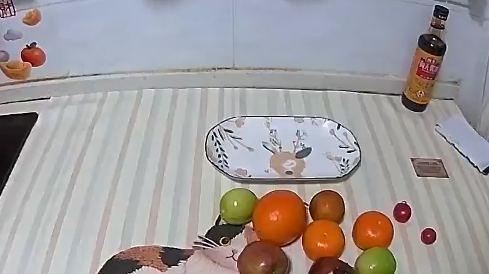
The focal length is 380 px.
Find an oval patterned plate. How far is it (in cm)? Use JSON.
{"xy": [251, 149], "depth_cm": 67.4}
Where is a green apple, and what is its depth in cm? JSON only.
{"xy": [376, 264], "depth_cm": 48.0}
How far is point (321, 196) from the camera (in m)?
0.551
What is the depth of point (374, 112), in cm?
74.2
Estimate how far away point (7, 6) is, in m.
0.653
